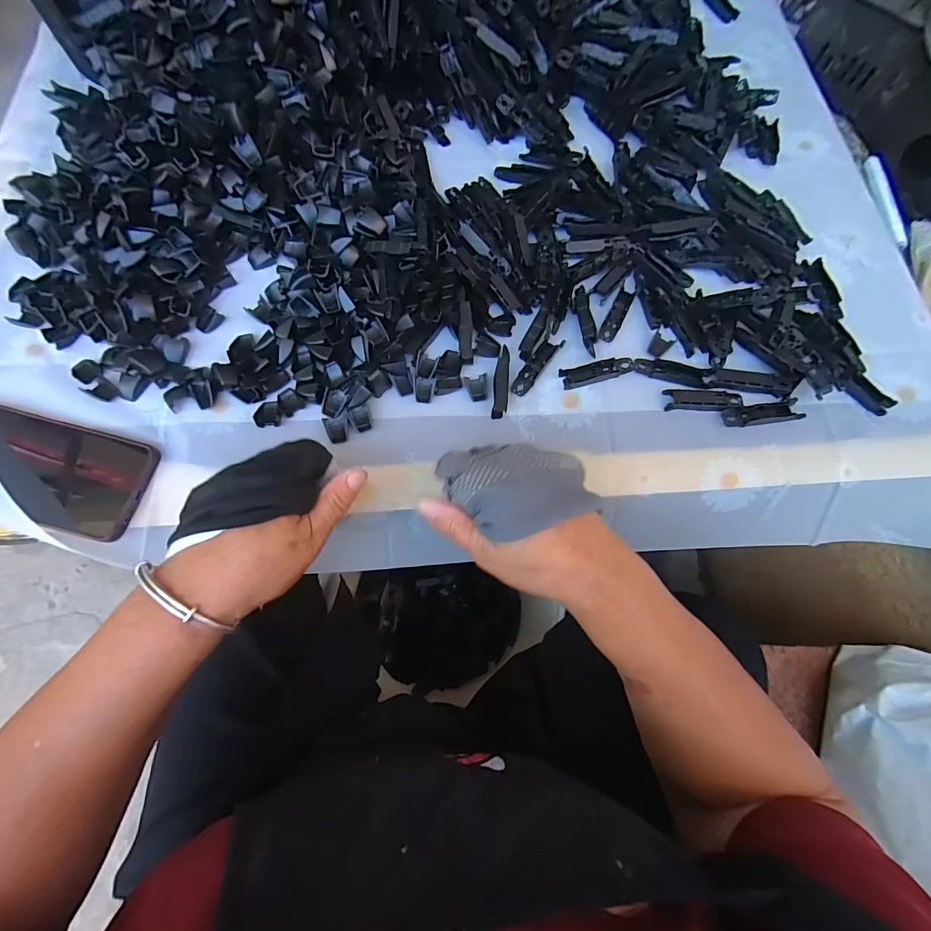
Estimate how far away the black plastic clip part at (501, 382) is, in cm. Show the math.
Opposite edges: (503, 345), (499, 419)
Real size ≈ 6.2 cm
Size in pixels = √((503 - 499)² + (419 - 345)²) = 74 px
Focal length ≈ 450 px
Distance from the camera = focal length × real size / size in pixels = 450 × 6.2 / 74 = 37.7 cm
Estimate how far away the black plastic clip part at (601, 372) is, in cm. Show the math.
Opposite edges: (562, 381), (633, 362)
Real size ≈ 6.3 cm
Size in pixels = √((633 - 562)² + (381 - 362)²) = 73 px
Distance from the camera = focal length × real size / size in pixels = 450 × 6.3 / 73 = 38.8 cm
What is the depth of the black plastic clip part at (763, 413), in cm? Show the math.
Opposite edges: (724, 424), (803, 413)
Real size ≈ 6.6 cm
Size in pixels = √((803 - 724)² + (424 - 413)²) = 80 px
Distance from the camera = focal length × real size / size in pixels = 450 × 6.6 / 80 = 37.1 cm
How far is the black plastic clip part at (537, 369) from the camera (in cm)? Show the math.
Opposite edges: (561, 341), (520, 397)
Real size ≈ 5.9 cm
Size in pixels = √((561 - 520)² + (397 - 341)²) = 69 px
Distance from the camera = focal length × real size / size in pixels = 450 × 5.9 / 69 = 38.5 cm
